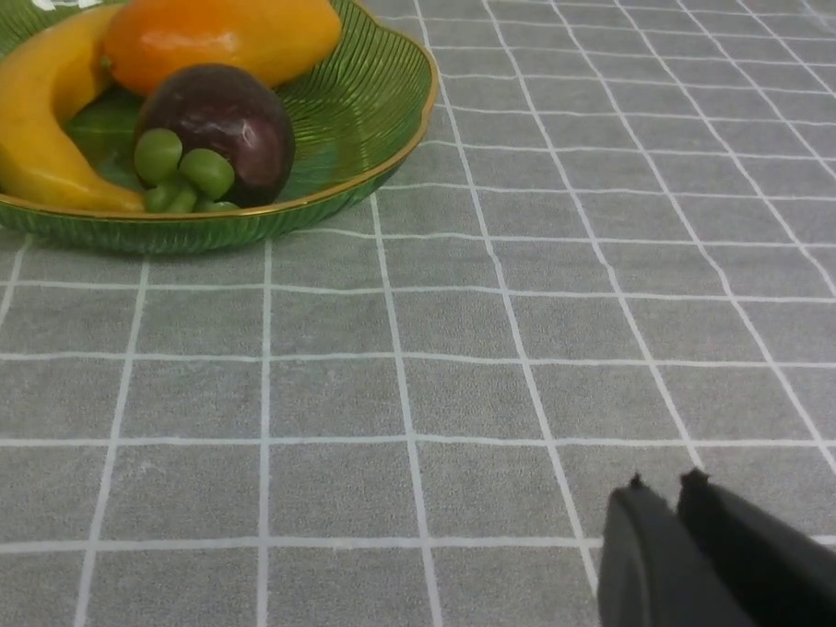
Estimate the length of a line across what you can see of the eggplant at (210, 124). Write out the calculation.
Real span ≈ 6.1 cm
Edge pixels: (152, 93), (290, 167)
Span in the image = √((290 - 152)² + (167 - 93)²) = 157 px
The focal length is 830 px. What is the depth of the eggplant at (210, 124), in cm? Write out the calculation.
Distance from the camera = focal length × real span / span in the image = 830 × 6.1 / 157 = 32.2 cm
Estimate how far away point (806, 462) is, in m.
0.281
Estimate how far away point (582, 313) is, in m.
0.331
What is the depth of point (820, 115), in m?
0.473
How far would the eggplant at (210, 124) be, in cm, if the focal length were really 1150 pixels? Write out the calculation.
Distance from the camera = focal length × real span / span in the image = 1150 × 6.1 / 157 = 44.7 cm
